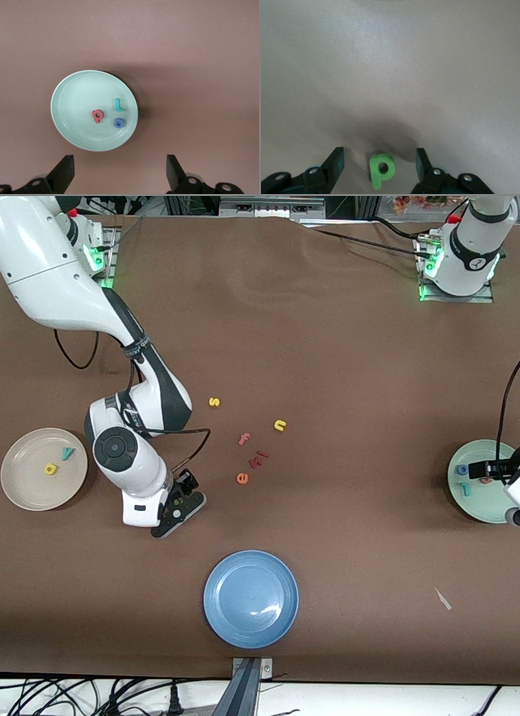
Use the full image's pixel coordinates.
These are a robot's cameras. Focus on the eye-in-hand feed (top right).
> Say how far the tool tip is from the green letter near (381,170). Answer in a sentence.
The separation between the fingertips and the green letter near (381,170) measures 1.6 cm.
